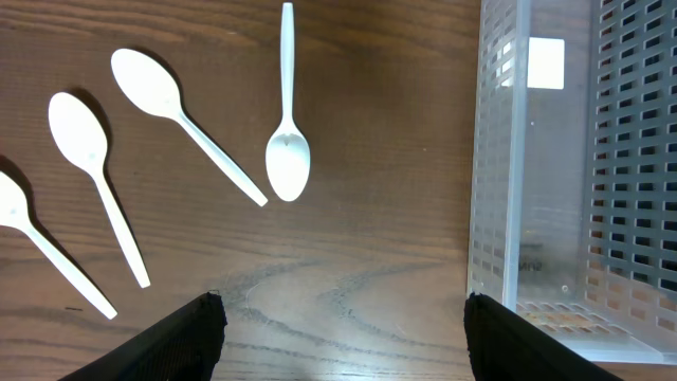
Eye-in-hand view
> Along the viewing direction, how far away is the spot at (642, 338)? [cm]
around 24.8 centimetres
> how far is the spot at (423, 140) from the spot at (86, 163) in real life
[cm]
around 28.6 centimetres
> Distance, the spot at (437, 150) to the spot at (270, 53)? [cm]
around 16.8 centimetres
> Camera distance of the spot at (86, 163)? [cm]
around 28.2 centimetres
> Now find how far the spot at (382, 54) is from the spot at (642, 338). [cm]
around 29.6 centimetres
